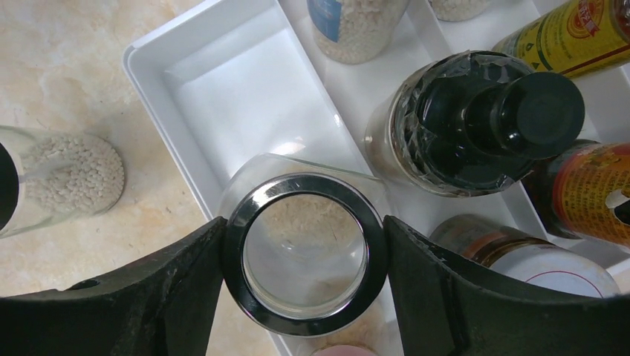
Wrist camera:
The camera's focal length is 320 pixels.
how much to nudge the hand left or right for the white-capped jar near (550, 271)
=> Right 11 centimeters
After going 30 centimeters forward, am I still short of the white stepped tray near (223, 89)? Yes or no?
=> No
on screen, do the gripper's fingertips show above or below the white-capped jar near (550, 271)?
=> Above
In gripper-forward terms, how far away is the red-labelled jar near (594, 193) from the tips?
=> About 2 centimeters
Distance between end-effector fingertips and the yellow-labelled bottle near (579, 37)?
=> About 15 centimeters
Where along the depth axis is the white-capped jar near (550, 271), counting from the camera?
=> About 14 centimeters
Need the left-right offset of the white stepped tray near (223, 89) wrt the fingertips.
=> Left 6 centimeters
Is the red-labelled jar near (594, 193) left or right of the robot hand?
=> Right
